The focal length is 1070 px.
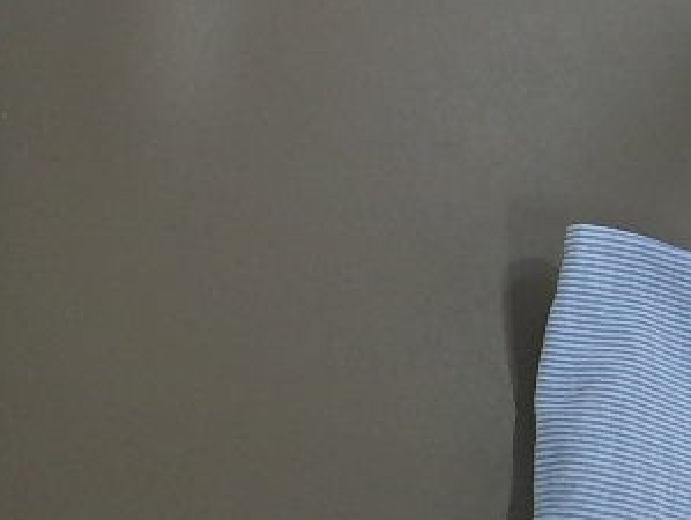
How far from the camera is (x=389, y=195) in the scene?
1.356ft

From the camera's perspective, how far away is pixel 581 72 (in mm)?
466

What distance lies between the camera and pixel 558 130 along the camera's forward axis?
451 mm

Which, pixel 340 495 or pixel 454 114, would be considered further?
pixel 454 114

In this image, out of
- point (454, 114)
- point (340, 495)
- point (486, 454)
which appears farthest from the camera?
point (454, 114)

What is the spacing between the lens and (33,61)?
0.38m

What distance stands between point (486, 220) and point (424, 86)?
0.06 metres

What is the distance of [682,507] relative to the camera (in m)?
0.40

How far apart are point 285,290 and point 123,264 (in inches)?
2.30

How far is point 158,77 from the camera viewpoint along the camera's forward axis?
0.40 m

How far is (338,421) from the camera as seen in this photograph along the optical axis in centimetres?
37.3

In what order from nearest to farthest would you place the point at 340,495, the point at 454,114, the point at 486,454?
the point at 340,495 → the point at 486,454 → the point at 454,114

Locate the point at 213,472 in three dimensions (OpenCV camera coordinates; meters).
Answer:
(-0.043, 0.070, 0.351)

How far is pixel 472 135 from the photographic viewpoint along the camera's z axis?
43.6 centimetres

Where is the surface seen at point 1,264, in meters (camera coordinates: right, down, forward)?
(-0.115, 0.002, 0.353)

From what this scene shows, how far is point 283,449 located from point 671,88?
24.3 centimetres

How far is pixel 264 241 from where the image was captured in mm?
389

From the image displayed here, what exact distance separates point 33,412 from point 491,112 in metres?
0.22

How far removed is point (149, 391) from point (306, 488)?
0.204 feet

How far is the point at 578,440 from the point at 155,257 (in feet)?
0.55

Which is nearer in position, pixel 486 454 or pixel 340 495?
pixel 340 495

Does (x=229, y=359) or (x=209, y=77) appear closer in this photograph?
(x=229, y=359)

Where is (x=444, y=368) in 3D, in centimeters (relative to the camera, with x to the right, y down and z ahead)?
(3.6, 4.0, 39.5)
